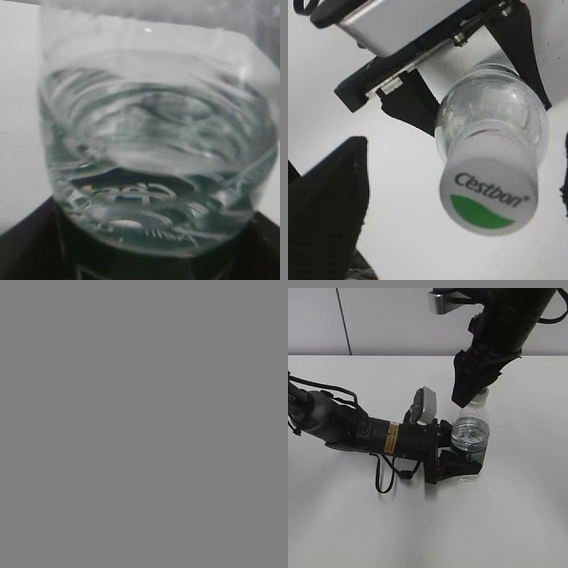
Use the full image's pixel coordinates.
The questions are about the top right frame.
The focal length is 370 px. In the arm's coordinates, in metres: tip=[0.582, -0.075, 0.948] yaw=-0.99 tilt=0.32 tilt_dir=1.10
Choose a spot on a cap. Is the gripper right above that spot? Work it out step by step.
Cap: pixel (487, 202)
Spot straight below the gripper: (467, 163)
Gap right in the image ~ 0.006 m
Gap up in the image ~ -0.010 m
Image right, in the arm's axes = (cos(yaw), sin(yaw)) = (cos(-0.99), sin(-0.99)) = (0.549, -0.836)
Image up, in the arm's axes = (-sin(yaw), cos(yaw)) = (0.836, 0.549)
Move = gap right * image right + gap up * image up = 0.006 * (0.549, -0.836) + (-0.010) * (0.836, 0.549) = (-0.005, -0.011) m
Target = tip + move = (0.582, -0.075) + (-0.005, -0.011) = (0.577, -0.086) m
Length of the move = sqrt((-0.005)**2 + (-0.011)**2) = 0.012 m
Lined up (within 0.02 m)? 0.012 < 0.02, so yes
